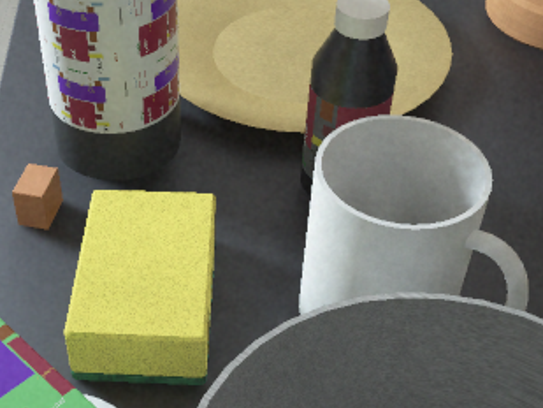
1. I want to know how far the block at pixel x=37, y=196 is from the camera. Answer in inches. Use a full sentence.
By my estimate, the block at pixel x=37, y=196 is 21.8 inches from the camera.
2. The sponge at pixel x=143, y=289 is it farther from camera than the spot at pixel x=477, y=134? Answer yes or no.
No
3. is the mug at pixel x=408, y=190 further away than 10 inches from cam
Answer yes or no.
Yes
4. Say which is more distant from the camera: the bottle at pixel x=348, y=72 or the spot at pixel x=345, y=236. Use a full sentence.
Between the bottle at pixel x=348, y=72 and the spot at pixel x=345, y=236, the object deeper in the scene is the bottle at pixel x=348, y=72.
5. Distance from the mug at pixel x=408, y=190 to the bottle at pixel x=348, y=72? Answer in inches. Use a full sentence.
The Euclidean distance from the bottle at pixel x=348, y=72 to the mug at pixel x=408, y=190 measures 3.0 inches.
6. What is the distance between the camera and the spot at pixel x=259, y=407? Answer in inches. Use a full sentence.
From where the picture was taken, the spot at pixel x=259, y=407 is about 15.6 inches away.
7. Camera-to-spot at pixel x=166, y=398 range? Answer in inches. Use a full sentence.
The spot at pixel x=166, y=398 has a depth from the camera of 19.0 inches.
